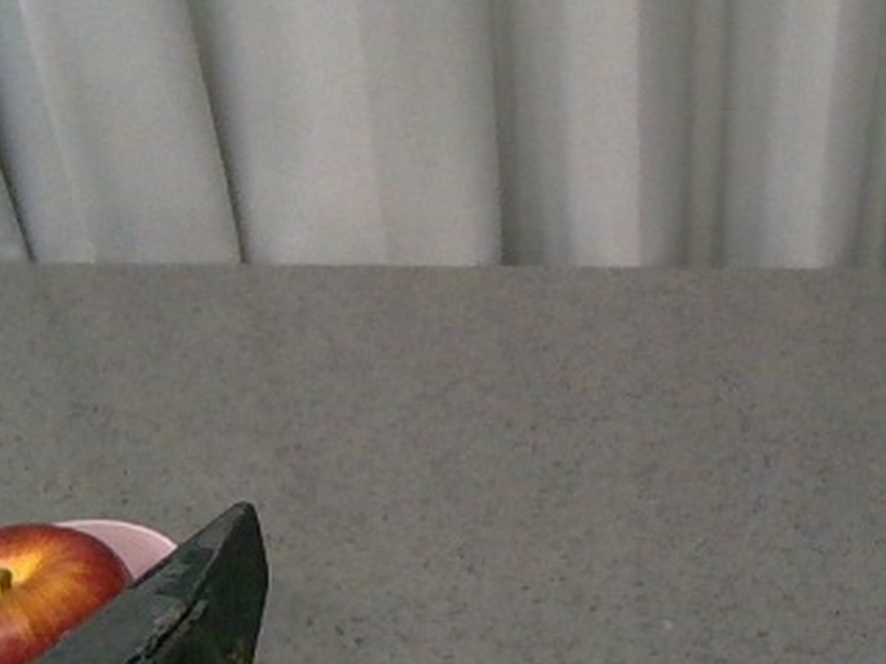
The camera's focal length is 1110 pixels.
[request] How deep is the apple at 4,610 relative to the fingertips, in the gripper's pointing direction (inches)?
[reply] 7.3 inches in the pointing direction.
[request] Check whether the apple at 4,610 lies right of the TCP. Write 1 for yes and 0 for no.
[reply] 0
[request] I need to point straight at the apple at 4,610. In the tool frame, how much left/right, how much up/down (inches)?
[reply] You'd move 8.2 inches left and 8.1 inches down.
